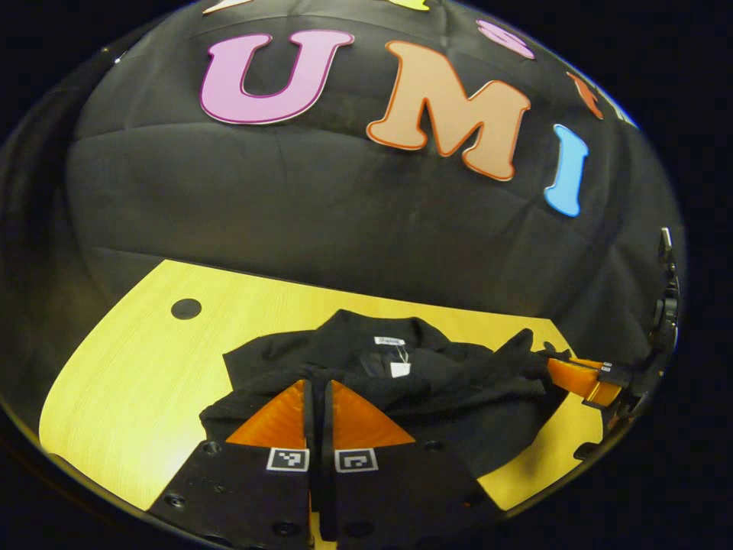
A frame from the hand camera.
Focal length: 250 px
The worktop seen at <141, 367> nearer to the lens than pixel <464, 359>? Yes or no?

yes

